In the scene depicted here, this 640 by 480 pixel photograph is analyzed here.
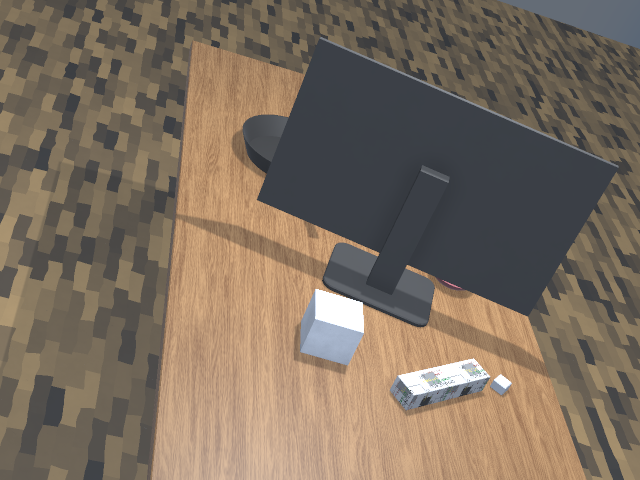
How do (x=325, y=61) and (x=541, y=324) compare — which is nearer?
(x=325, y=61)

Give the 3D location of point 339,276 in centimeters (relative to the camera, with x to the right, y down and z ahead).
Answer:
(3.8, 7.1, 196.7)

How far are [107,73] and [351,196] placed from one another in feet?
7.287

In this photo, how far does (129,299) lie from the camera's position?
2.872 metres

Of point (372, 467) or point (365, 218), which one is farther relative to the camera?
point (365, 218)

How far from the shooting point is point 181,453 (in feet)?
4.840

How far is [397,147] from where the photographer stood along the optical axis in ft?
6.077

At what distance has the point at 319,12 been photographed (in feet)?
17.058

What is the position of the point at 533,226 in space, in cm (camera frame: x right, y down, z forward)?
(39.3, -2.5, 187.6)

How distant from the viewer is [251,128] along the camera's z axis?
7.510ft

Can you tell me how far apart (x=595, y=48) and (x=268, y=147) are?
4608 millimetres

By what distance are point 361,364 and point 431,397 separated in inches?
5.32

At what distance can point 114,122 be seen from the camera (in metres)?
3.616

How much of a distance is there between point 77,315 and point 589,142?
3.147m

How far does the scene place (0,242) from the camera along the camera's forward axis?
2872mm

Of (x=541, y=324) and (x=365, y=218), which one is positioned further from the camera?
(x=541, y=324)

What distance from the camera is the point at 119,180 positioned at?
333.3 centimetres
